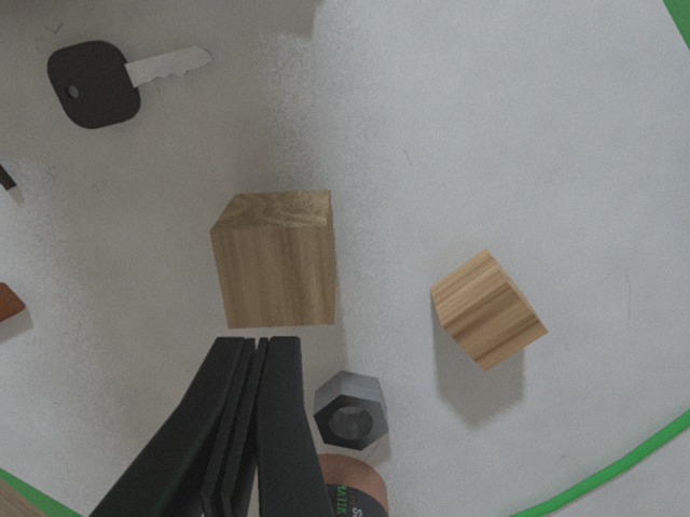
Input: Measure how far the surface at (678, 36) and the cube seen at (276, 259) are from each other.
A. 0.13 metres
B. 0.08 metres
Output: A. 0.13 metres
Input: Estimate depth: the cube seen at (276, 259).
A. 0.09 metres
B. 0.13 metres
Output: B. 0.13 metres
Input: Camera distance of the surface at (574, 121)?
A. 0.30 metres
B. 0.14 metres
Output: B. 0.14 metres
